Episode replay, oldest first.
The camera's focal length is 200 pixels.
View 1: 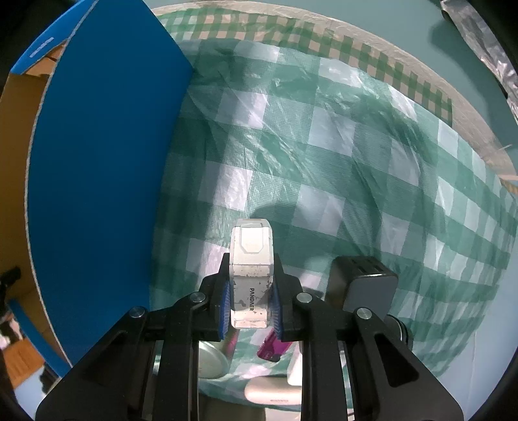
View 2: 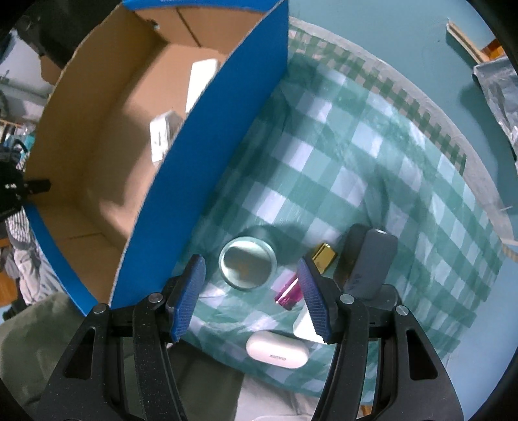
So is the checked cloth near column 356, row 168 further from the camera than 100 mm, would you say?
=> yes
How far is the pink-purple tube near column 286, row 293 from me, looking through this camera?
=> 189 mm
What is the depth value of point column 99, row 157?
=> 227 mm
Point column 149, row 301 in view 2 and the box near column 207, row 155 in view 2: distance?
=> 107 mm
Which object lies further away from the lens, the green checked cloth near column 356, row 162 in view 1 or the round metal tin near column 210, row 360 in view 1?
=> the green checked cloth
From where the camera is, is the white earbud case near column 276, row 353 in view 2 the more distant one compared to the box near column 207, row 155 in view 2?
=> yes
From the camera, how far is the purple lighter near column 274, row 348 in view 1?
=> 143 mm
